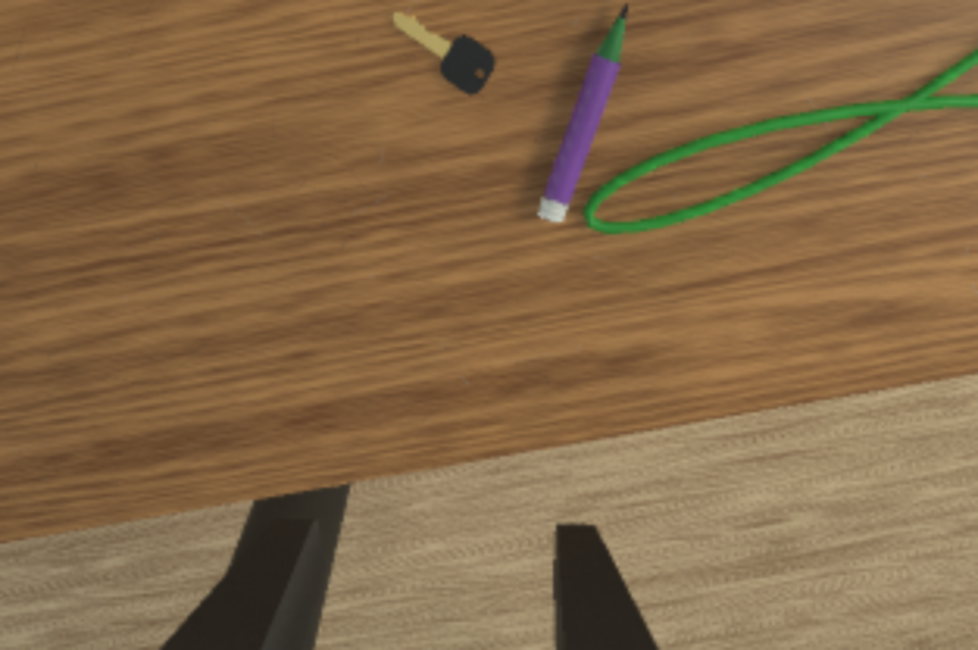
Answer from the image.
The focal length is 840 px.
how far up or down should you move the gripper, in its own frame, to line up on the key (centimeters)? up: 2.3 centimeters
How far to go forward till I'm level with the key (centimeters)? 30.1 centimeters
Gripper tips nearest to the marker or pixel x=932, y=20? the marker
